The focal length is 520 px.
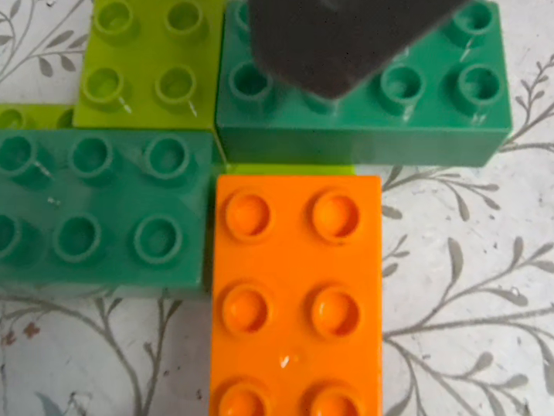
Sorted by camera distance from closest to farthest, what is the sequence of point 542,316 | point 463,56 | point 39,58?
point 463,56 < point 542,316 < point 39,58

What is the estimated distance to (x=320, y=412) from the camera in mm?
84

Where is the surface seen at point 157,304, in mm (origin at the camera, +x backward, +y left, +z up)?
(-138, 31, -23)

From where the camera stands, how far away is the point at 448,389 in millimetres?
124

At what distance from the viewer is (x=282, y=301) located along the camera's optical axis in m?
0.089

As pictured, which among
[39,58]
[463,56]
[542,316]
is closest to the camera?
[463,56]

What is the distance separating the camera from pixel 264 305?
0.292ft

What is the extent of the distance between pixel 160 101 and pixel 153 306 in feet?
0.184

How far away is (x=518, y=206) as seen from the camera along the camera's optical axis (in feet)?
0.440

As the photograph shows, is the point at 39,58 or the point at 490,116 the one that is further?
the point at 39,58

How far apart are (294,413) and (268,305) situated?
0.017 meters

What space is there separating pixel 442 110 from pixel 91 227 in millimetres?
73

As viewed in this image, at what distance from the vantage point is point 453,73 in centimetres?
10.5

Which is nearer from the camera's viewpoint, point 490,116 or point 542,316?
point 490,116

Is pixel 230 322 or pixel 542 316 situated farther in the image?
pixel 542 316

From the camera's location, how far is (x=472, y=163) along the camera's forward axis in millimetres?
119

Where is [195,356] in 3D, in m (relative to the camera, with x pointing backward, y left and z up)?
(-0.133, 0.020, -0.035)

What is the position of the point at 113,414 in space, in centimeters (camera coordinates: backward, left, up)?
(-13.2, 4.0, -4.7)

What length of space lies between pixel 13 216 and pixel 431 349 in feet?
0.317

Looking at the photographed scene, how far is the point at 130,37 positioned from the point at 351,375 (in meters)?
0.076

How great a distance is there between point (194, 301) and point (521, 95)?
0.105 metres

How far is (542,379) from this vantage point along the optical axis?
0.404 ft

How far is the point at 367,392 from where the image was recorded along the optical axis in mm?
85
